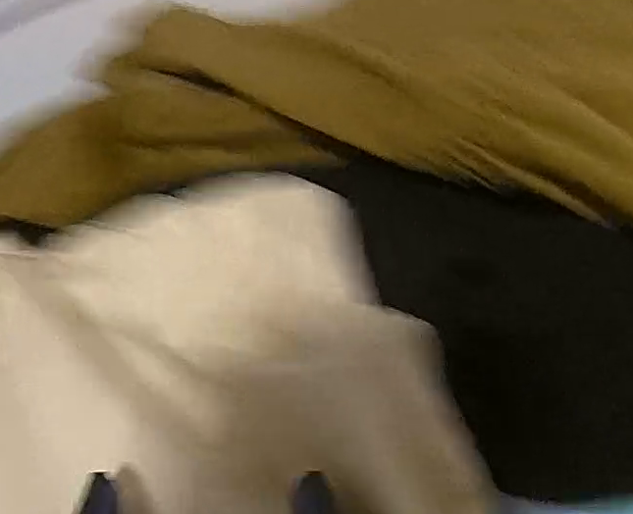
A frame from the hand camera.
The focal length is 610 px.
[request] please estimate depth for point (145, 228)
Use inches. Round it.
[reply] 9 inches
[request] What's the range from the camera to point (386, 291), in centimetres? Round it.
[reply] 19 centimetres
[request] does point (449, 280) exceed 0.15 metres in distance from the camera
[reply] Yep
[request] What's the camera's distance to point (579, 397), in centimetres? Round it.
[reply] 16 centimetres
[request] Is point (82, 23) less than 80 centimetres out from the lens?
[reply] Yep
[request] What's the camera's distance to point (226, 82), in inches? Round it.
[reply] 10 inches
